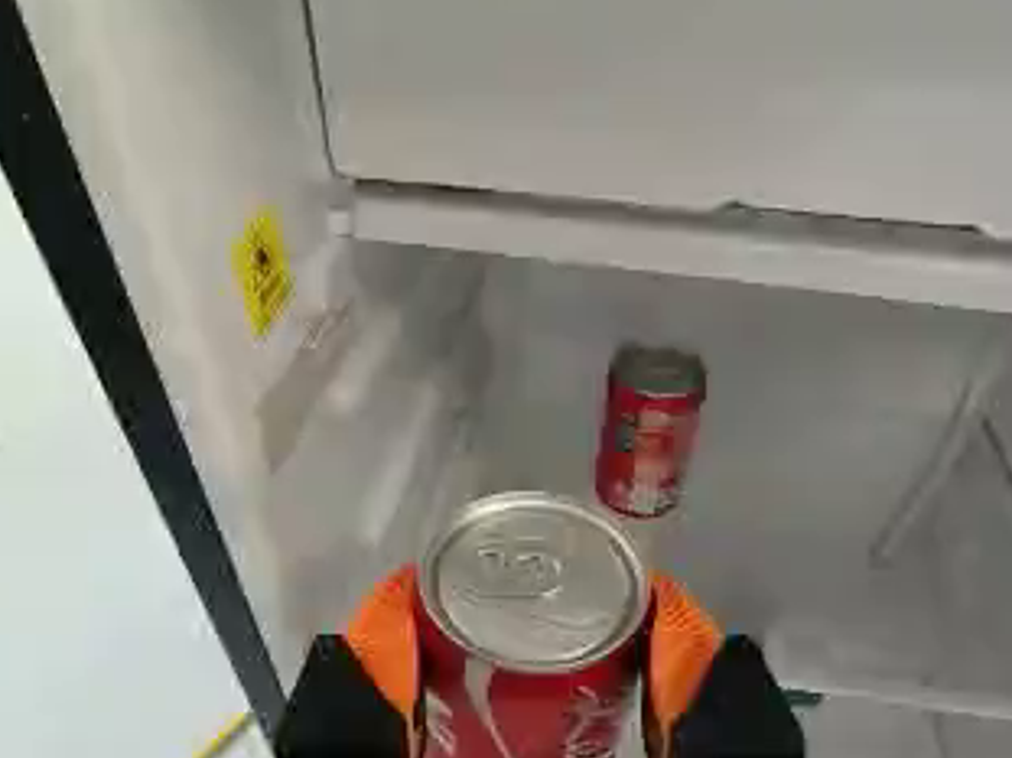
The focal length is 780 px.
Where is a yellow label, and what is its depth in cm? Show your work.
Position in the image: (261, 255)
Opposite edges: (249, 225), (277, 315)
Size in the image = √((277 - 249)² + (315 - 225)²) = 94 px
Real size ≈ 3.0 cm
Depth = focal length × real size / size in the image = 780 × 3.0 / 94 = 24.9 cm
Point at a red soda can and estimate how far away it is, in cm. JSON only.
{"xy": [528, 583], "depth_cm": 18.2}
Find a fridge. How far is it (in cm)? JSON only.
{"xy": [1007, 63], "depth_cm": 20.7}
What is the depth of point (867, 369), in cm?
58.8
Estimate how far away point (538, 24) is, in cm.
21.6
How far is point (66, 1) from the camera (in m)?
0.16
